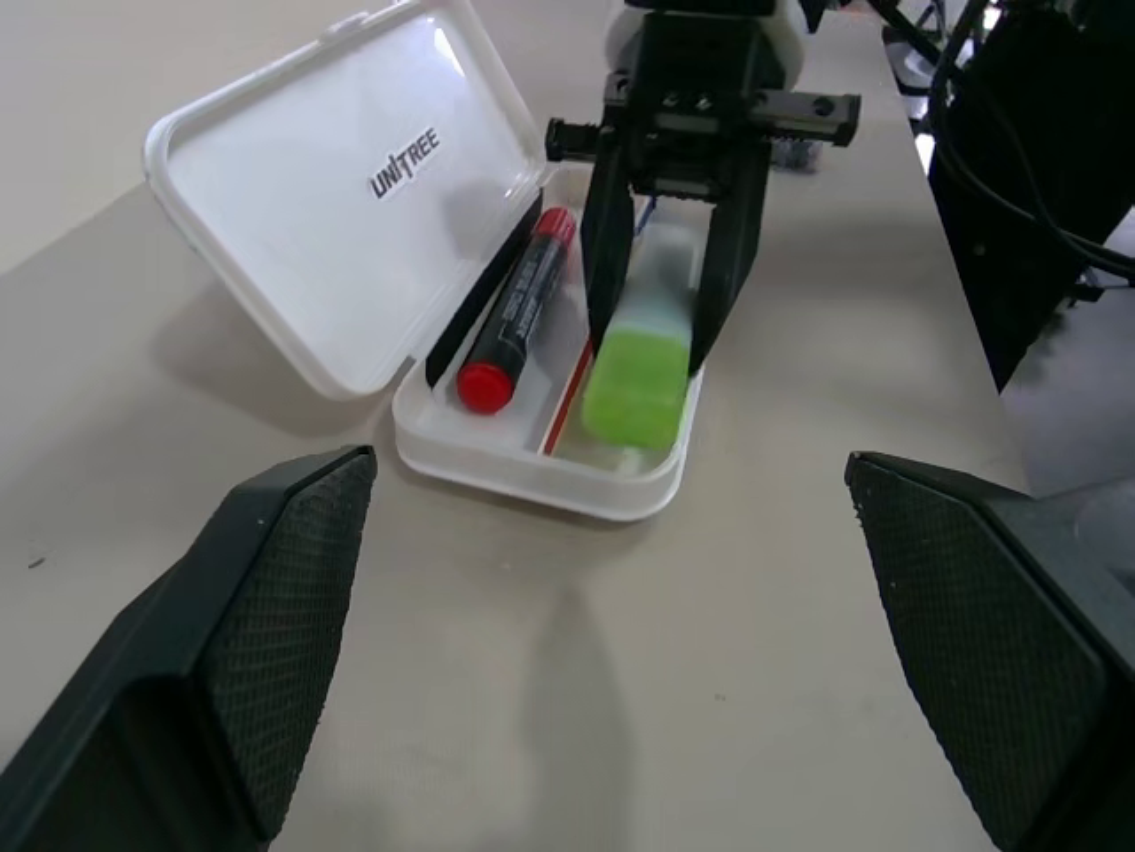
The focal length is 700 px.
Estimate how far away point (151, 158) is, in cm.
15.9
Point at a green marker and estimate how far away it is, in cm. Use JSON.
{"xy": [635, 362], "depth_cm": 20.3}
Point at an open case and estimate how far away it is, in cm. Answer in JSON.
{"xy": [531, 467], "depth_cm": 19.6}
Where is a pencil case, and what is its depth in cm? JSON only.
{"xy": [355, 194], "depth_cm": 20.9}
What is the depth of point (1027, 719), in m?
0.07
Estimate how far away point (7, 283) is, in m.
0.29
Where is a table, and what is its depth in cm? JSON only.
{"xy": [621, 675], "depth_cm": 17.3}
